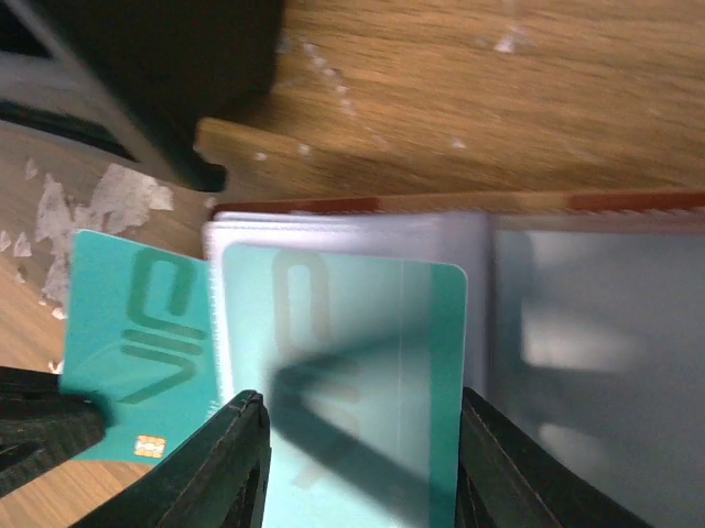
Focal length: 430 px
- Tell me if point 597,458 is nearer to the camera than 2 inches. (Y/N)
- N.
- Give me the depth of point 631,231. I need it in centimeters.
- 8 centimeters.
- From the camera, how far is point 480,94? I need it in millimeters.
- It's about 92 millimeters away.
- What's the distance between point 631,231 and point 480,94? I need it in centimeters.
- Straight line: 4 centimeters.
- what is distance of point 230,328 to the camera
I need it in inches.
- Maybe 4 inches.
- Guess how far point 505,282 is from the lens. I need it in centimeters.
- Depth: 9 centimeters.
